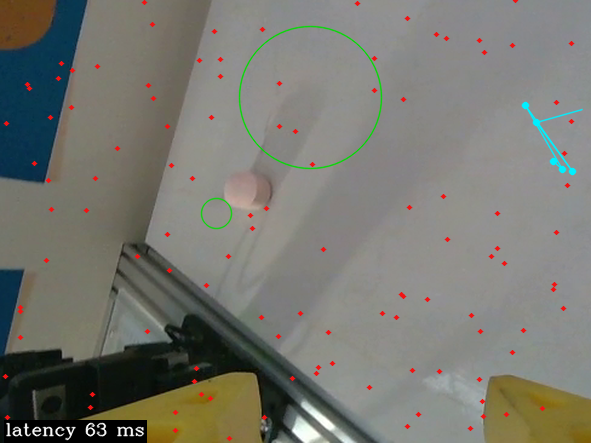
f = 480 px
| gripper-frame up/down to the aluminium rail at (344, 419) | down: 29 cm |
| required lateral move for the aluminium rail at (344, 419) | left |
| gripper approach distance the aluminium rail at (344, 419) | 25 cm |
